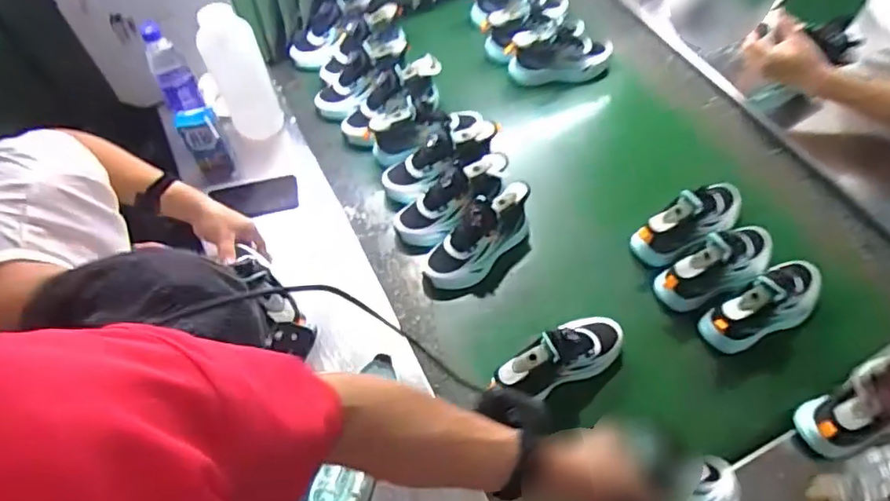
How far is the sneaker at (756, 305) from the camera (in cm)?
85.0
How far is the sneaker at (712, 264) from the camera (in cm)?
88.6
